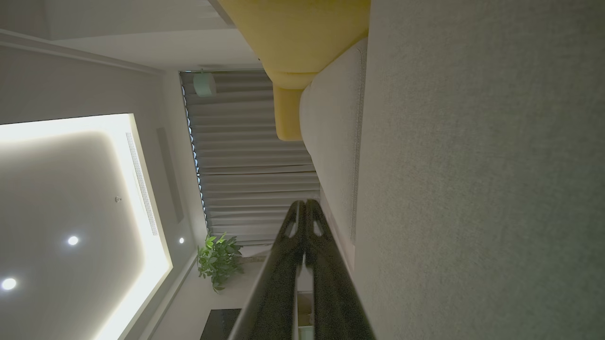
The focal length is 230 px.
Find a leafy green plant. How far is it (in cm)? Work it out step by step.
Position in the image: (219, 255)
Edge pixels: (198, 265), (238, 261)
Span in the image = √((238 - 198)² + (265 - 261)²) = 40 px
Physical span ≈ 58.1 cm
Distance from the camera = focal length · physical span / span in the image = 230 · 58.1 / 40 = 334.1 cm
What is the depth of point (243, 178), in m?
3.916
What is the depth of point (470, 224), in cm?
14.6
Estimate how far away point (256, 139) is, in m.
3.715
